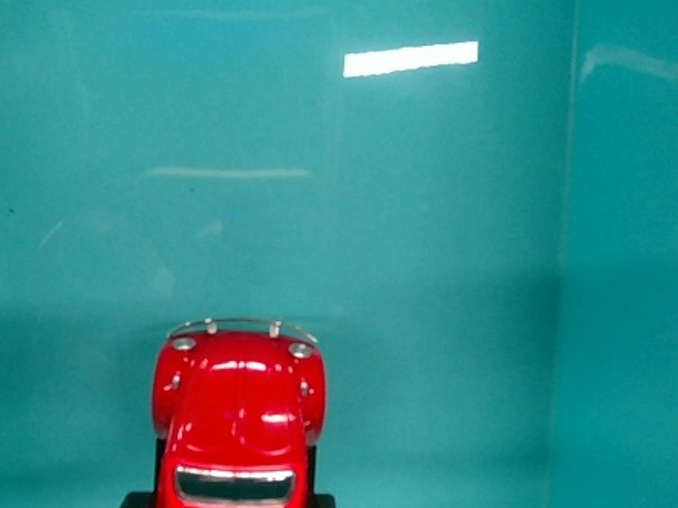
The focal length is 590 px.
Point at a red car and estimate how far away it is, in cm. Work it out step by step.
Location: (239, 390)
Opposite edges: (157, 497), (307, 502)
Size in pixels = sqrt((307 - 157)^2 + (502 - 497)^2) = 150 px
Real size: about 3.4 cm
Depth = focal length * real size / size in pixels = 590 * 3.4 / 150 = 13.4 cm
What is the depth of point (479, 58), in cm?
17.0
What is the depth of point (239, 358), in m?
0.151
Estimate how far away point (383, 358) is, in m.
0.187
